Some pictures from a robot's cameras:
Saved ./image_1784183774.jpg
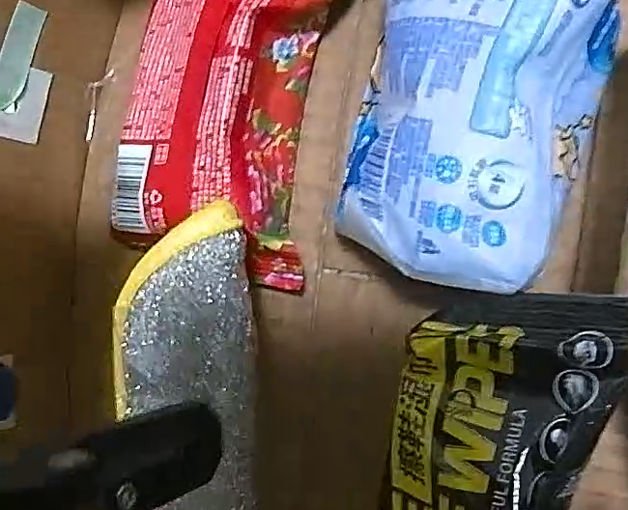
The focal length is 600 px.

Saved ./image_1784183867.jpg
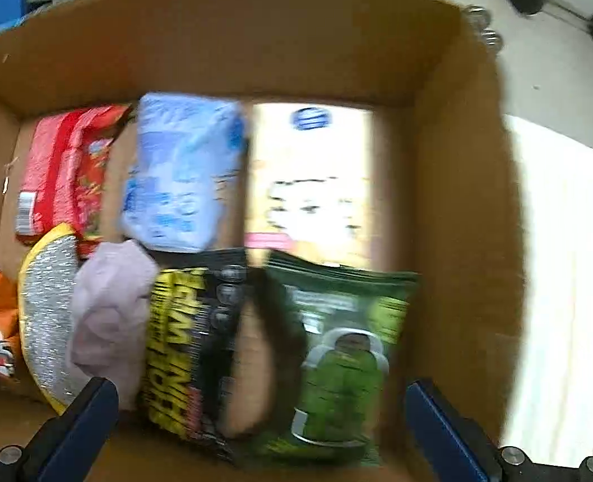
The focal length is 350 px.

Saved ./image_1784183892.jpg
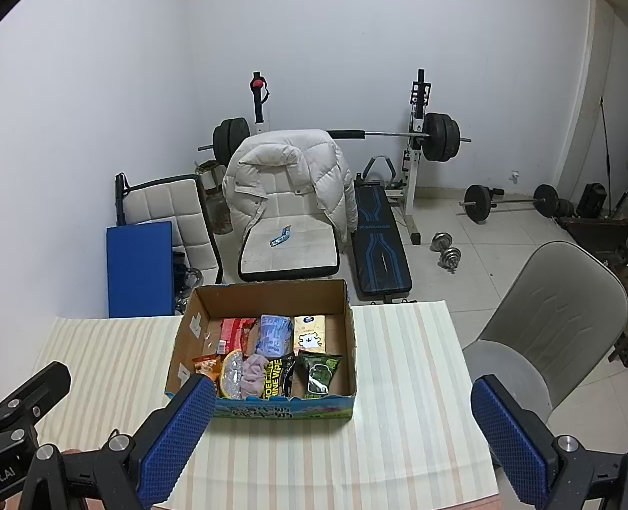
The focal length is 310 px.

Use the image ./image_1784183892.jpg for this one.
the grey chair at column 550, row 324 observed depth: 748 mm.
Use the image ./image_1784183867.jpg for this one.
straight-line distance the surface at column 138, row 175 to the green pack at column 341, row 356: 157 mm.
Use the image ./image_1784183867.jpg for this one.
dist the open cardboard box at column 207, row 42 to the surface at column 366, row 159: 121 mm.
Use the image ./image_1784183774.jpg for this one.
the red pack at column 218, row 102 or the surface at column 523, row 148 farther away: The red pack at column 218, row 102.
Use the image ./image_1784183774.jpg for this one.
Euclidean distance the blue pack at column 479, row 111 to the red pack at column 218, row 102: 95 mm.
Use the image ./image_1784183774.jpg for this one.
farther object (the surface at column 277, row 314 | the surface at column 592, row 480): The surface at column 277, row 314.
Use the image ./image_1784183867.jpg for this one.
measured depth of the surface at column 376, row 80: 217 mm.
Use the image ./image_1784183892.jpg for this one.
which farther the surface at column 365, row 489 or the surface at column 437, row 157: The surface at column 437, row 157.
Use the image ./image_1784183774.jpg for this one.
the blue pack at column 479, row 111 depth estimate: 141 mm.
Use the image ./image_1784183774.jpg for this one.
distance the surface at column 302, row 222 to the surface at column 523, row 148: 87 mm.
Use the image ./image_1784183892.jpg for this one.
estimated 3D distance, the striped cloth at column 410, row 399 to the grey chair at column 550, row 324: 594 mm.
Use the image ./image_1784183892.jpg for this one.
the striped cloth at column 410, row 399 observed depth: 549 mm.
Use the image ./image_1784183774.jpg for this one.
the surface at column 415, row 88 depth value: 150 mm.
